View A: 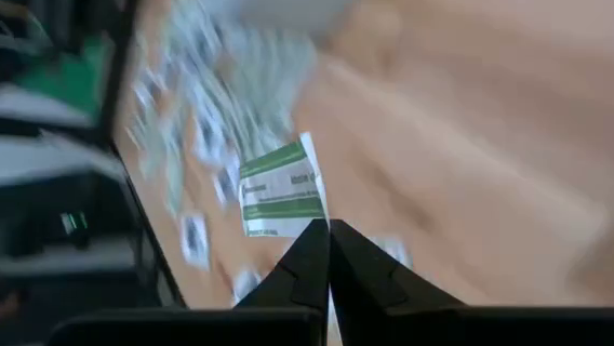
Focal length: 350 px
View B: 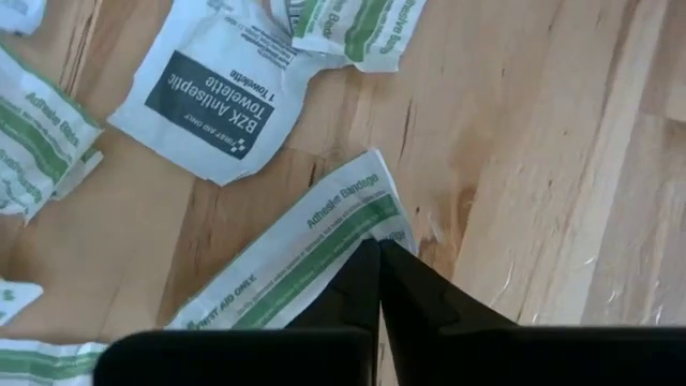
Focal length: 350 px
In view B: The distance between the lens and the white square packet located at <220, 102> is 9.5cm.
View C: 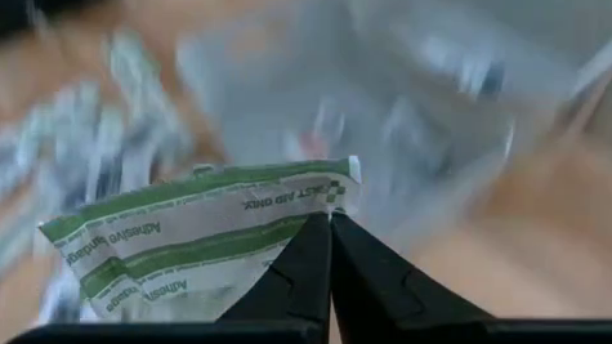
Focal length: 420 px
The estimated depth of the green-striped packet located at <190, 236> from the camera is 10.9cm.
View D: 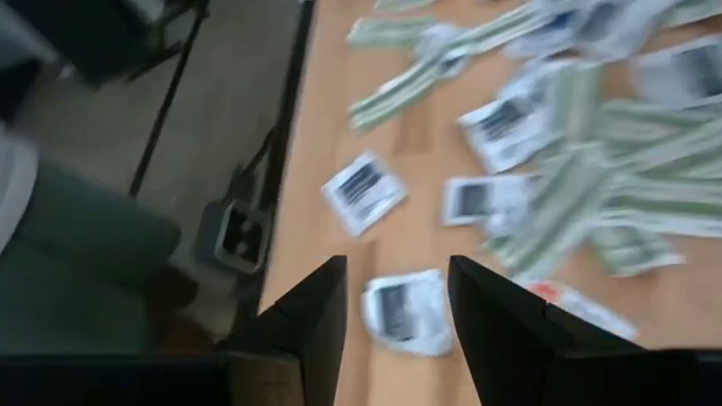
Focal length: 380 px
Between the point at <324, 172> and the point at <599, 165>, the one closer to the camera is the point at <599, 165>.
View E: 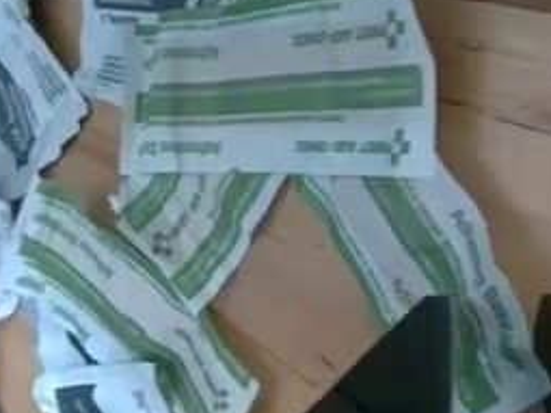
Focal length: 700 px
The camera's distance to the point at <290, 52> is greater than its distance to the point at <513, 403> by 3.0cm.
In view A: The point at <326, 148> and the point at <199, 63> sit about 22.3cm from each other.
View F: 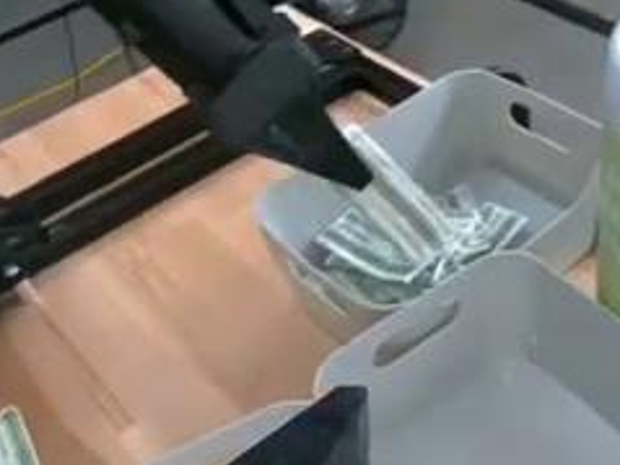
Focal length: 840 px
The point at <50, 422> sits 53.0cm from the camera.
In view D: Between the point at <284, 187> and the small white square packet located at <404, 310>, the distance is 15.4cm.
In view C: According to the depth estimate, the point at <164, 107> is 36.6cm from the camera.
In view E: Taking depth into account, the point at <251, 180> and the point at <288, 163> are 1.3cm apart.
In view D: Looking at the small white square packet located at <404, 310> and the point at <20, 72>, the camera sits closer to the small white square packet located at <404, 310>.
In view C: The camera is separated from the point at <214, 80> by 31.7cm.
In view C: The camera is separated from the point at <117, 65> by 40.5cm.
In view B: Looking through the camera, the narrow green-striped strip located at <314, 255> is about 10.0cm away.
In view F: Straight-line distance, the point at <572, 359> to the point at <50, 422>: 31.2cm.
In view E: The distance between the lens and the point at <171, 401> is 17.5cm.
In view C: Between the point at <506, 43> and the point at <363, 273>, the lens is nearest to the point at <363, 273>.
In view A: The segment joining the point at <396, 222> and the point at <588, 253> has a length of 9.0cm.
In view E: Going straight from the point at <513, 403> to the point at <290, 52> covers 7.6cm.
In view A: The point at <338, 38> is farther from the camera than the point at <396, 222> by 3.9cm.
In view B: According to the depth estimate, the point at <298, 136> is 9.7cm from the camera.
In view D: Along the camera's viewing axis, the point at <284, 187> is 33.2cm out.
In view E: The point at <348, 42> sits 12.7cm from the camera.
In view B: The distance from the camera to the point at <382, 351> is 9.9cm.
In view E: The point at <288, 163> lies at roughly 14.1cm from the camera.
